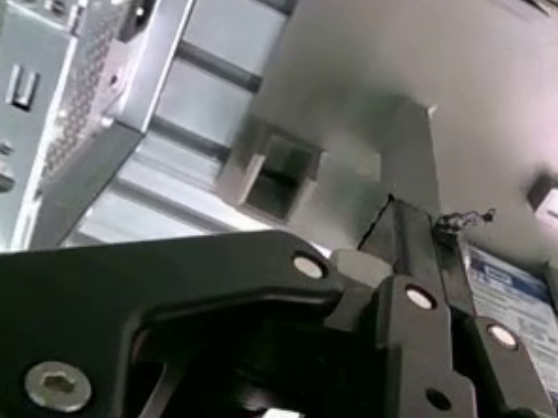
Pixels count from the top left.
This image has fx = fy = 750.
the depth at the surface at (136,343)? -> 9.0 cm
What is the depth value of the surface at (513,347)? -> 12.4 cm
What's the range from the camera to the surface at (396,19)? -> 33.7 cm
